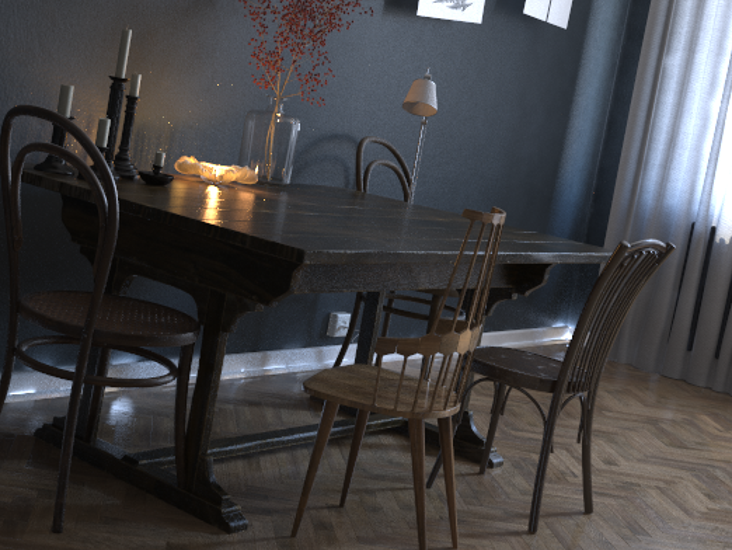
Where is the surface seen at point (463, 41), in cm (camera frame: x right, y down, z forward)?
(41, -98, 519)

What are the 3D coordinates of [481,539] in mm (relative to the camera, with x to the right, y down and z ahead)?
(292, 673, 3265)

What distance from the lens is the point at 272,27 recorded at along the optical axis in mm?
4223

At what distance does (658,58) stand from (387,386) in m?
3.52

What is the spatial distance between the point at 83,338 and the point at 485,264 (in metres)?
1.00

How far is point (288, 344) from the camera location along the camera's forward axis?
15.4 feet

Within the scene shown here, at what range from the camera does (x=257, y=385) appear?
440 cm

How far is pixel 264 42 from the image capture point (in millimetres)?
4209

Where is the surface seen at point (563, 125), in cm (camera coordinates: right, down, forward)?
(94, -72, 605)

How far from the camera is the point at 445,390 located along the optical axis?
10.3 feet

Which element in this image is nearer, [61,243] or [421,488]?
[421,488]

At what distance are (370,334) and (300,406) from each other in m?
0.34

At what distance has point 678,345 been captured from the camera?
6.02 meters

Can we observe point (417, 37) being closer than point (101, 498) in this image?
No

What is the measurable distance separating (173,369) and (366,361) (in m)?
1.33

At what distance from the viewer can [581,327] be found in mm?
3354

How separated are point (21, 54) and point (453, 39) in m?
2.20

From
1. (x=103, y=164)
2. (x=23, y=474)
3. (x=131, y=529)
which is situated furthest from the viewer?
(x=23, y=474)

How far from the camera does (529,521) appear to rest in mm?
3398

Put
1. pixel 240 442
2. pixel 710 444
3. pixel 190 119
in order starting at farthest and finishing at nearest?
pixel 710 444
pixel 190 119
pixel 240 442

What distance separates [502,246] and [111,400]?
4.34 ft

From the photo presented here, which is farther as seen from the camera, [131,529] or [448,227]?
[448,227]

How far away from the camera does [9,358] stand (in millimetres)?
2892
